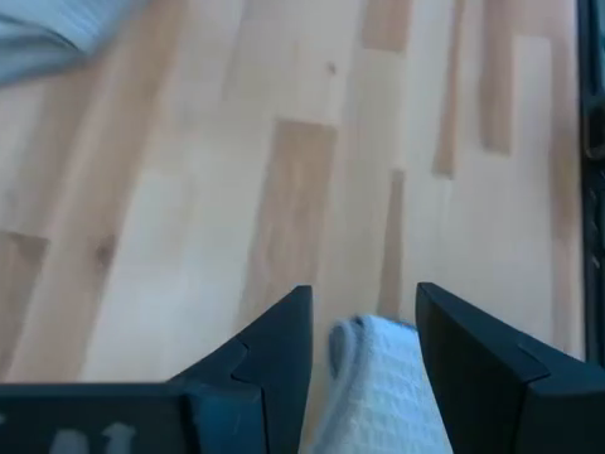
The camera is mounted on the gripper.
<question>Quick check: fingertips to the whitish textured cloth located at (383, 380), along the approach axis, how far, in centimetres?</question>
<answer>Approximately 4.5 centimetres</answer>
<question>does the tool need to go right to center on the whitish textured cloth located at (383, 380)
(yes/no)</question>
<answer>Yes</answer>
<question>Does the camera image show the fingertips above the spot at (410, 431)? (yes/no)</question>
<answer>Yes</answer>
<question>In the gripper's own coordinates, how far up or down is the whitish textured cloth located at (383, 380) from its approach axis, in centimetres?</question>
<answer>6.4 centimetres down</answer>
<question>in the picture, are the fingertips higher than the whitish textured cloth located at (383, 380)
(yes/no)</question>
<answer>Yes</answer>
